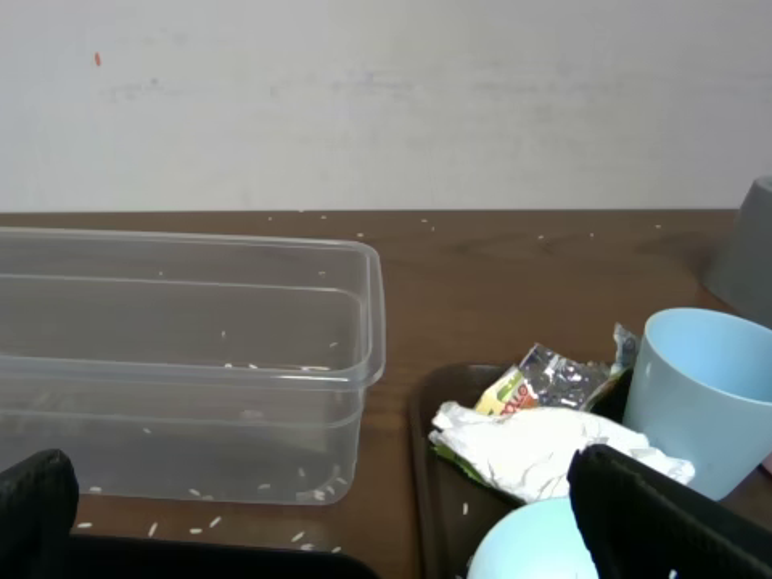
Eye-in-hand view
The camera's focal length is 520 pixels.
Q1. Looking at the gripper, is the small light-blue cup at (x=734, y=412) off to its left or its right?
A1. Right.

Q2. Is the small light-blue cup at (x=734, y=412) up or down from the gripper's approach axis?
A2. Down.

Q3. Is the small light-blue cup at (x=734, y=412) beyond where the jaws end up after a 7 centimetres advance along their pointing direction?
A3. Yep.

